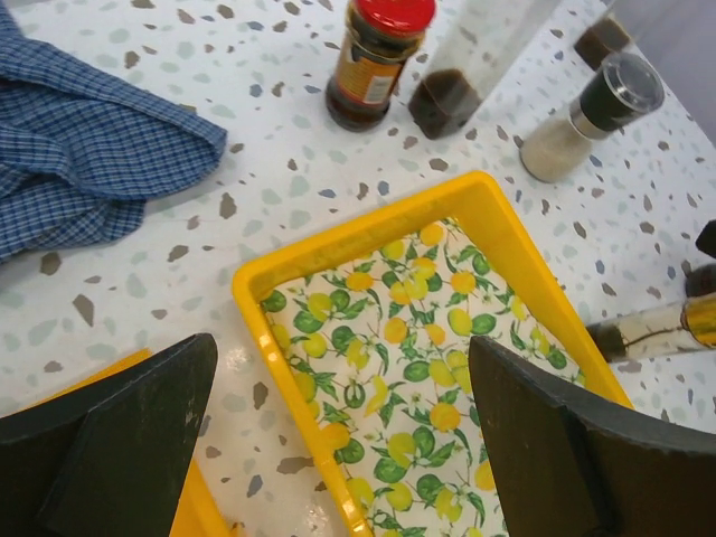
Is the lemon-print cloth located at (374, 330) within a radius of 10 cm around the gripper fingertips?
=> nope
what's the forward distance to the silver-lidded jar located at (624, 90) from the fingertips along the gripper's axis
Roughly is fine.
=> 28 cm
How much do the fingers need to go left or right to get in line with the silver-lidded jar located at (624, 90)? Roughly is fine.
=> right 23 cm
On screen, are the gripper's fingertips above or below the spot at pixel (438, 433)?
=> above
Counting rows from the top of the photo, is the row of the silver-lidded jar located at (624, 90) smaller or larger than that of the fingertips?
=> smaller
